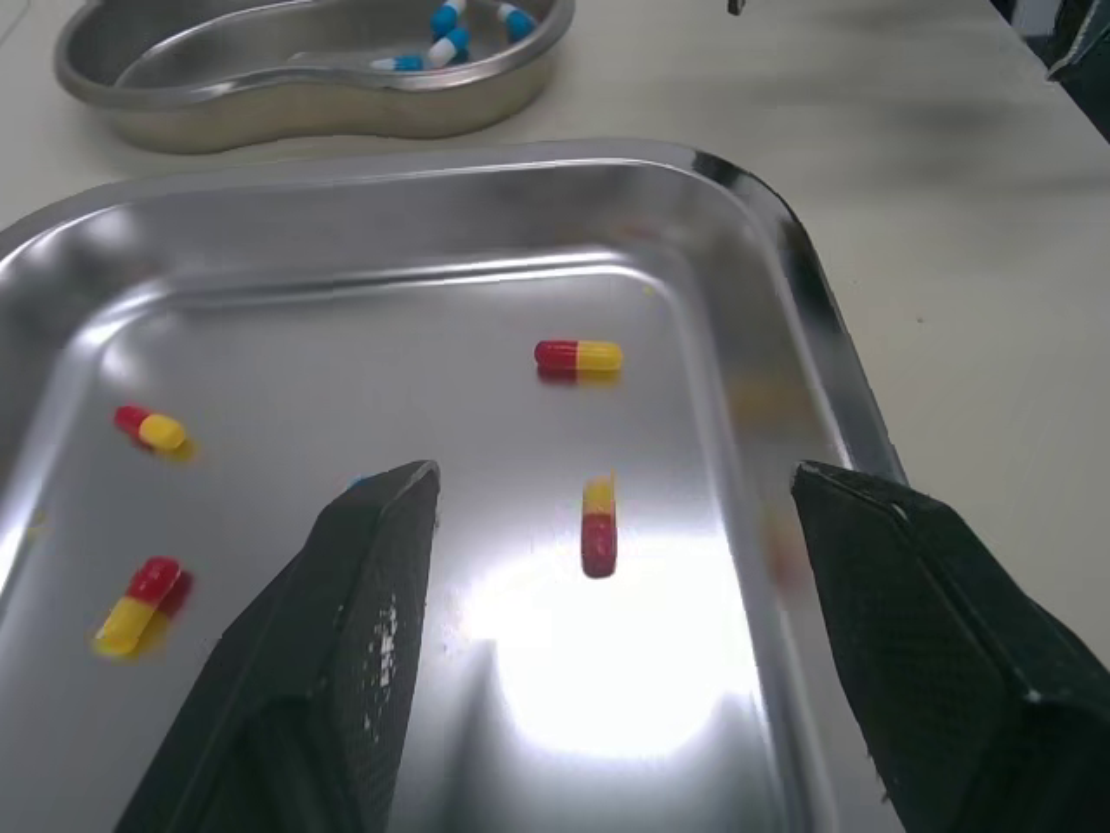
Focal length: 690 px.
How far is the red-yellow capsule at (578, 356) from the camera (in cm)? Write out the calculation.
True size ≈ 2.2 cm
Opposite edges: (535, 356), (621, 356)
Apparent size = 621 - 535 = 86 px
Distance = focal length * true size / apparent size = 690 * 2.2 / 86 = 17.7 cm
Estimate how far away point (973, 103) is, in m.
0.234
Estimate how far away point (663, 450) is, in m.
0.163
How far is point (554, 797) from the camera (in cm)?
12.2
